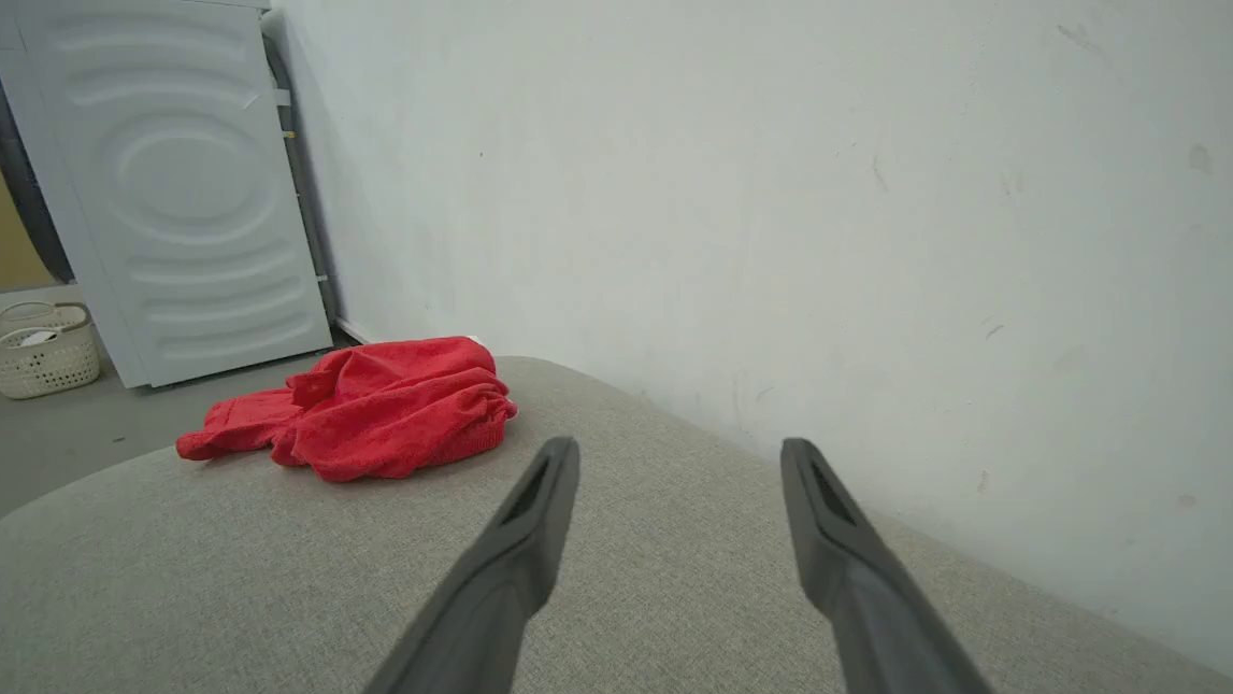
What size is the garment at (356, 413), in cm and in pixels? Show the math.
Physical size ≈ 25.6 cm
Edges: (205, 426), (509, 400)
Size in pixels = √((509 − 205)² + (426 − 400)²) = 305 px
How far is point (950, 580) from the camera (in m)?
0.320
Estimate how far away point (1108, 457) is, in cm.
36.7
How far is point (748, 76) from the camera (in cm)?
47.3
